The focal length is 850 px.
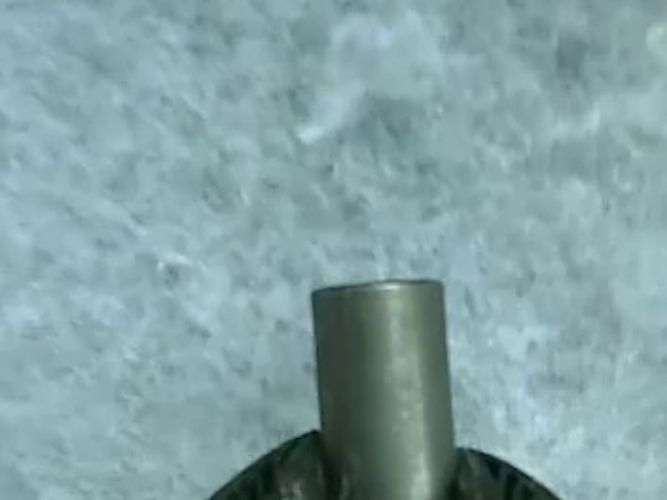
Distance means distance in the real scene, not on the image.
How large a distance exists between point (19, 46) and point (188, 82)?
0.084ft

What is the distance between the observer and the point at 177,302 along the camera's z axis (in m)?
0.15

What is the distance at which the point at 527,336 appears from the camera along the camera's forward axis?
140 millimetres

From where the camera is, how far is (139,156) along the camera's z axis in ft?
0.46

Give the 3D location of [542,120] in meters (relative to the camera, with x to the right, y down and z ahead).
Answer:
(0.033, -0.020, 0.132)

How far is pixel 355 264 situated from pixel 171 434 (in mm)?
45

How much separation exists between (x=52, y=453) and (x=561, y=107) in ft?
0.34

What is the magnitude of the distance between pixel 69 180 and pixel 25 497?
0.06 metres

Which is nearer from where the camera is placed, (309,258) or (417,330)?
(417,330)

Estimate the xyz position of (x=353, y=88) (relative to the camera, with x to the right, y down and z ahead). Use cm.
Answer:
(0.3, -2.5, 13.5)

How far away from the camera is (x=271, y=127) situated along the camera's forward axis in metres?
0.14

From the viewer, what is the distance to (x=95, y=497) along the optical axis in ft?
0.51

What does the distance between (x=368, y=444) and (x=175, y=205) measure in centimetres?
5.3

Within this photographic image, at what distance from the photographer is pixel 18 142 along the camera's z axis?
0.14m

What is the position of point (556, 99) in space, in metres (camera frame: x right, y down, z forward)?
(0.035, -0.024, 0.131)

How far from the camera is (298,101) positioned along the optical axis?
0.14m

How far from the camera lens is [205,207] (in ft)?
0.47

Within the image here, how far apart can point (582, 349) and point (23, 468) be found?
0.10 meters

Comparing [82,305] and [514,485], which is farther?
[82,305]

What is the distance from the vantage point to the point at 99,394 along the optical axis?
5.96 inches

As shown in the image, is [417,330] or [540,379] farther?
[540,379]
